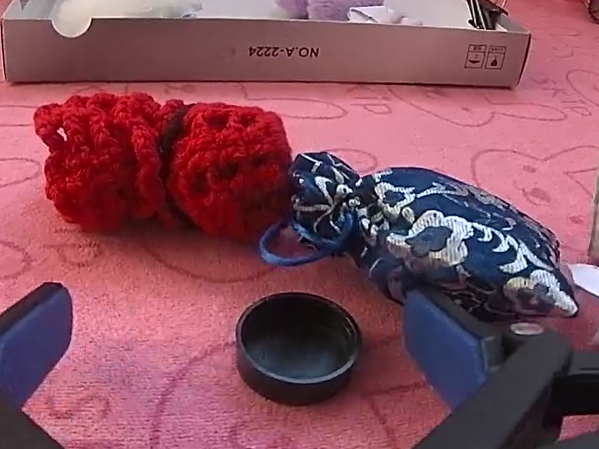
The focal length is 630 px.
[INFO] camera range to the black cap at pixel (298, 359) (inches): 6.3
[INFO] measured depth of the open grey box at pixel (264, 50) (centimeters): 31.9
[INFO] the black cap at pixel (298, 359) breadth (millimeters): 33
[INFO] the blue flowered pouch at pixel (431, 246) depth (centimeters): 14.6
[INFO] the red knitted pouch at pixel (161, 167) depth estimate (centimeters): 19.5
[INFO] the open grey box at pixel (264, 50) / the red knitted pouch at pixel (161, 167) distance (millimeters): 141
